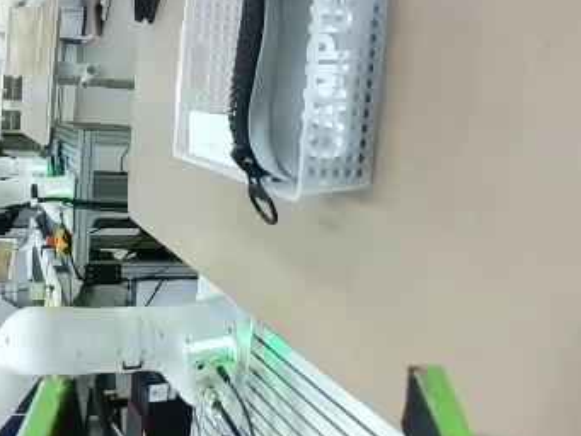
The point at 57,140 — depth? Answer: About 2.679 m.
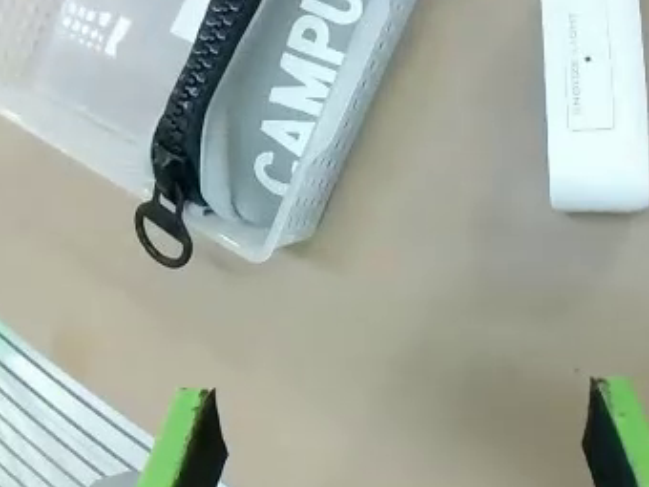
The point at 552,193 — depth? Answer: About 0.305 m.
